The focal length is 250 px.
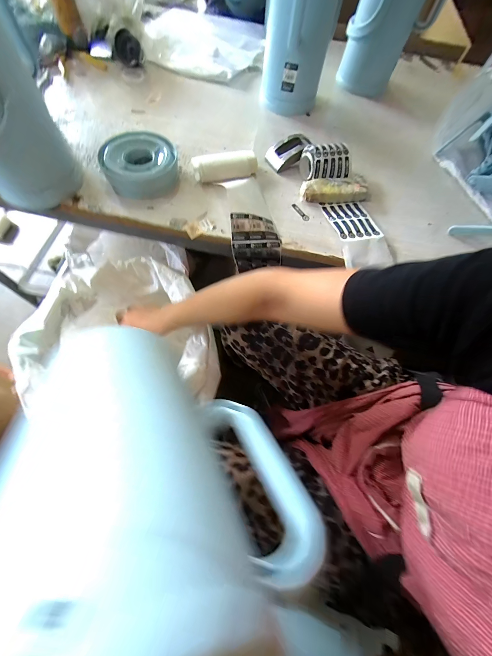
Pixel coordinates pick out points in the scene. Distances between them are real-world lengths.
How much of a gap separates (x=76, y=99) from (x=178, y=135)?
281 mm

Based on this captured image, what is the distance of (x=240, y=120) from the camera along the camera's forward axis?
0.71 meters

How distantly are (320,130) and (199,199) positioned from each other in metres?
0.43

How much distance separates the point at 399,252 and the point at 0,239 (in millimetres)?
1609

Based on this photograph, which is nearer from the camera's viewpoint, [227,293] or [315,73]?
[227,293]

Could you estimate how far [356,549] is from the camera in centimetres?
38.0

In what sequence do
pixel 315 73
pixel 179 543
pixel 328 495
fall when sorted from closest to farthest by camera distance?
pixel 179 543 → pixel 328 495 → pixel 315 73

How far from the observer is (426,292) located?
22.4 centimetres

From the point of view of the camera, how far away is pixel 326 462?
0.47 m

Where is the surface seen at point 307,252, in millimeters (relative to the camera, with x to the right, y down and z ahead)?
(125, -153, 515)

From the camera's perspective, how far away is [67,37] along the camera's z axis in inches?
27.39

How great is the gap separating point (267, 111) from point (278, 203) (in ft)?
1.14

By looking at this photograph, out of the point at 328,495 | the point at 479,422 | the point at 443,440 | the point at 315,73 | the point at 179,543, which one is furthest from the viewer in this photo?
the point at 315,73

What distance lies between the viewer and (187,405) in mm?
251

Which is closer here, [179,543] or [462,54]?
[179,543]

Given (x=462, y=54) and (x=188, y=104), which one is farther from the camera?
(x=462, y=54)

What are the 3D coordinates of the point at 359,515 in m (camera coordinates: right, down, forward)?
(0.173, 0.285, 0.385)

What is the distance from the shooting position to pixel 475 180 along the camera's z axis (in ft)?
1.96

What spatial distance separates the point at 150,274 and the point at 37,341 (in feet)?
0.80

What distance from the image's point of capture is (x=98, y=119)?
621 millimetres

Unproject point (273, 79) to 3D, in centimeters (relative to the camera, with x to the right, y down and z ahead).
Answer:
(6.7, -61.7, 63.0)

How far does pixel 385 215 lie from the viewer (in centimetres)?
58.8

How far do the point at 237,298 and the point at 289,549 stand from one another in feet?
0.94
